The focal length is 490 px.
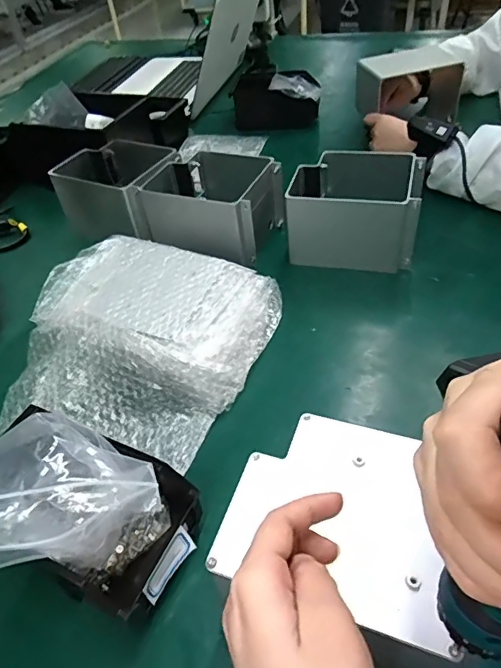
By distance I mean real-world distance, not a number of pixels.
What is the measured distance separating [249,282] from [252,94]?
0.579m

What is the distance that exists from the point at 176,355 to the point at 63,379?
12.4 centimetres

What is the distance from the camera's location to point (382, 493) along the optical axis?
1.048ft

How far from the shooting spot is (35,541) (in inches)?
12.56

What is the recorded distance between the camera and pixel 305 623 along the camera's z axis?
7.25 inches

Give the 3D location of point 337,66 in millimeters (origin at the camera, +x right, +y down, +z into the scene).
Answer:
(220, -675, 1237)

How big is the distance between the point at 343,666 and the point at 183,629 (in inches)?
9.04

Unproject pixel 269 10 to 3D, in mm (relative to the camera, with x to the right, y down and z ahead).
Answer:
(51, -882, 1336)

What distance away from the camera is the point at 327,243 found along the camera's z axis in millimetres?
638

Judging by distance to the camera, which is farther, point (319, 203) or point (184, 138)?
point (184, 138)

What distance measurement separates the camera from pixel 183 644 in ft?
1.171

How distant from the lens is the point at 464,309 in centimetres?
57.4

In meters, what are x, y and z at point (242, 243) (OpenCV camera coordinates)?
(-0.010, -0.119, 0.648)

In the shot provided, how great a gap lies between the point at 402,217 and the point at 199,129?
0.625 metres

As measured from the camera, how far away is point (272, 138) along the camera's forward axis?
985 mm

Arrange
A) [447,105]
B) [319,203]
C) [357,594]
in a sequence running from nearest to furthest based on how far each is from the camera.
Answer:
[357,594] < [319,203] < [447,105]

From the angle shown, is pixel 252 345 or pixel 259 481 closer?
pixel 259 481

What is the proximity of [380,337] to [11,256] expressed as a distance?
1.779 feet

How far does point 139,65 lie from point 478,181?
42.12 inches

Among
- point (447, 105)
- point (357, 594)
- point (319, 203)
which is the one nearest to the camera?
point (357, 594)

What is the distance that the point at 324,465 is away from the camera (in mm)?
337

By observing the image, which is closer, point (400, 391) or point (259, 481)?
point (259, 481)

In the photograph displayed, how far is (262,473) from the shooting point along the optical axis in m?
0.338
